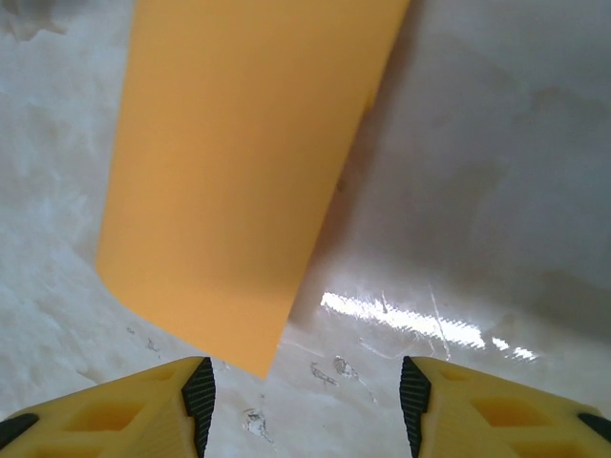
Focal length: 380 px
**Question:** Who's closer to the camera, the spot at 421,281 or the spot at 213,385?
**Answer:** The spot at 213,385 is closer to the camera.

